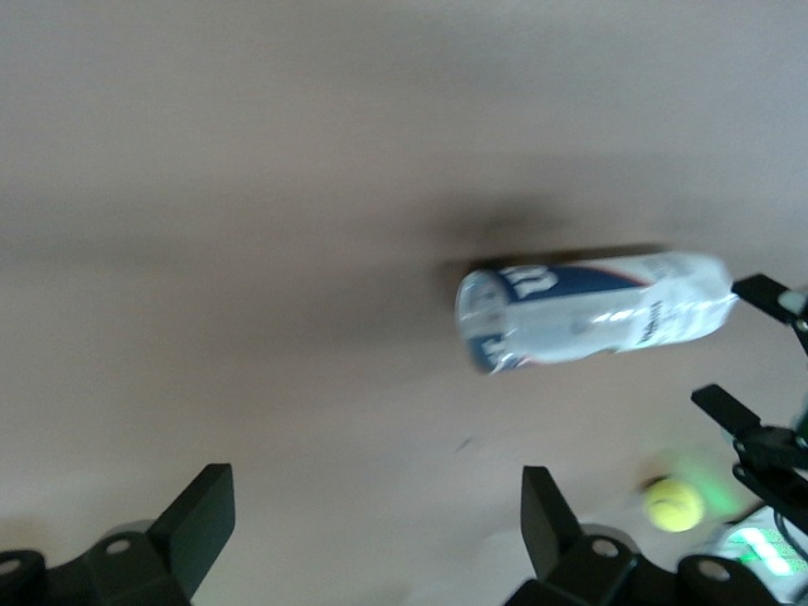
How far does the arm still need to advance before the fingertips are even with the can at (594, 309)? 18.4 centimeters
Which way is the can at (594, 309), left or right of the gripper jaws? Right
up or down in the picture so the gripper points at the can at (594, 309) Up
